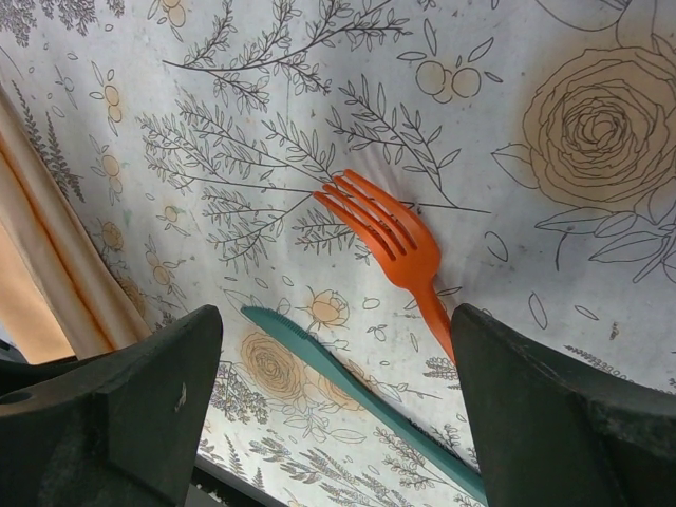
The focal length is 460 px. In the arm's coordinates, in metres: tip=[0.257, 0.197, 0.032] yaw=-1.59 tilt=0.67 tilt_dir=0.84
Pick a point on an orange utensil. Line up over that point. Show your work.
Orange utensil: pixel (391, 229)
Spot straight below the gripper: (375, 278)
Error right in the image: about 0.008 m
Error up in the image: about 0.023 m
Image right, in the arm's axes = (cos(yaw), sin(yaw)) = (cos(-1.59), sin(-1.59)) = (-0.019, -1.000)
Image up, in the arm's axes = (-sin(yaw), cos(yaw)) = (1.000, -0.019)
Move = error right * image right + error up * image up = 0.008 * (-0.019, -1.000) + 0.023 * (1.000, -0.019) = (0.023, -0.008) m
New position = tip + move = (0.257, 0.197) + (0.023, -0.008) = (0.280, 0.189) m
Length of the move = sqrt(0.023^2 + (-0.008)^2) = 0.024 m
Lined up before moving (within 0.02 m)? 0.024 >= 0.02, so no
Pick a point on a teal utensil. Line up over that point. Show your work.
Teal utensil: pixel (276, 324)
Spot straight below the gripper: (375, 278)
Error right in the image: about -0.049 m
Error up in the image: about -0.037 m
Image right, in the arm's axes = (cos(yaw), sin(yaw)) = (cos(-1.59), sin(-1.59)) = (-0.019, -1.000)
Image up, in the arm's axes = (-sin(yaw), cos(yaw)) = (1.000, -0.019)
Move = error right * image right + error up * image up = -0.049 * (-0.019, -1.000) + (-0.037) * (1.000, -0.019) = (-0.036, 0.050) m
New position = tip + move = (0.257, 0.197) + (-0.036, 0.050) = (0.221, 0.247) m
Length of the move = sqrt((-0.036)^2 + 0.050^2) = 0.062 m
Lined up before moving (within 0.02 m)? 0.062 >= 0.02, so no
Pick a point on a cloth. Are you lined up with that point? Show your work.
Cloth: pixel (562, 121)
Spot straight below the gripper: (375, 278)
Error right in the image: about 0.053 m
Error up in the image: about 0.061 m
Image right, in the arm's axes = (cos(yaw), sin(yaw)) = (cos(-1.59), sin(-1.59)) = (-0.019, -1.000)
Image up, in the arm's axes = (-sin(yaw), cos(yaw)) = (1.000, -0.019)
Move = error right * image right + error up * image up = 0.053 * (-0.019, -1.000) + 0.061 * (1.000, -0.019) = (0.060, -0.054) m
New position = tip + move = (0.257, 0.197) + (0.060, -0.054) = (0.317, 0.143) m
Length of the move = sqrt(0.060^2 + (-0.054)^2) = 0.081 m
Lined up (within 0.02 m)? 0.081 >= 0.02, so no
